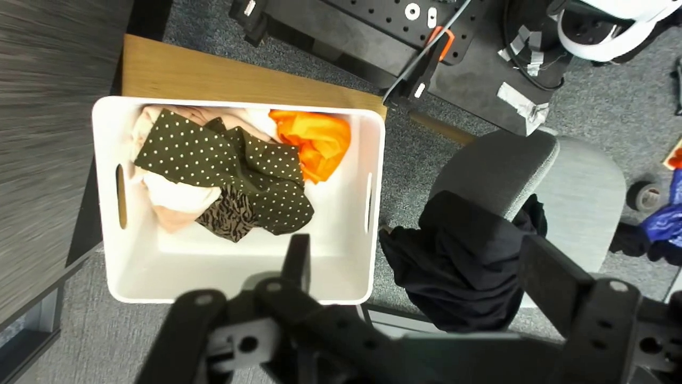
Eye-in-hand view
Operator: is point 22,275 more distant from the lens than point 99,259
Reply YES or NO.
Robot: NO
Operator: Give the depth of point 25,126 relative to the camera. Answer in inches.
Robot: 29.5 inches
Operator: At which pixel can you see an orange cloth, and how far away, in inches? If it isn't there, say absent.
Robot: 317,142, 24.9 inches
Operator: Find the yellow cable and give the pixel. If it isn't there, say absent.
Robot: absent
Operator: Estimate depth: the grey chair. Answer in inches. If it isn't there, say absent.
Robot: 29.9 inches
